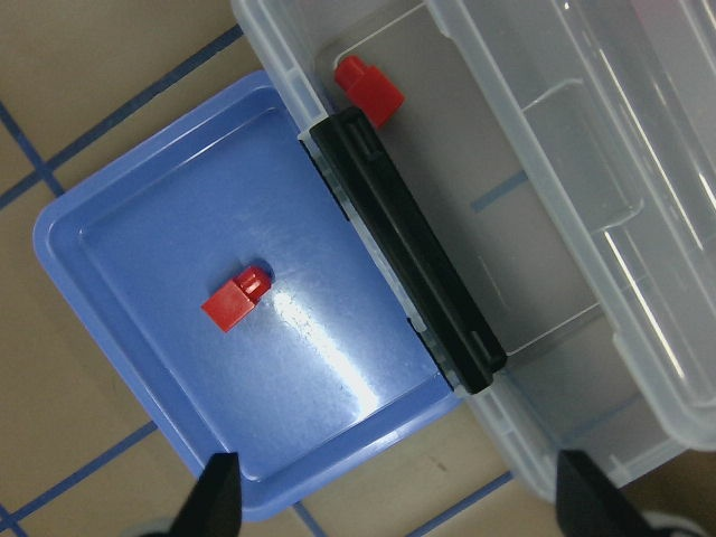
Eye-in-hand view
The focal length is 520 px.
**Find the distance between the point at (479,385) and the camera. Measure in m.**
~0.30 m.

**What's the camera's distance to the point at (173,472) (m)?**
~0.49 m.

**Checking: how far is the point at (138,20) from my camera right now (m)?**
~0.43 m.

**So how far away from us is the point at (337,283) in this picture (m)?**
~0.46 m.

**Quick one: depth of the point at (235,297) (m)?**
~0.43 m.

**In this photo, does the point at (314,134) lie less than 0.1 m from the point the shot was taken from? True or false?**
False.

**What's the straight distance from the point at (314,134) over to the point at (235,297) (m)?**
~0.20 m.

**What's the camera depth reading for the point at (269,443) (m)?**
~0.48 m.

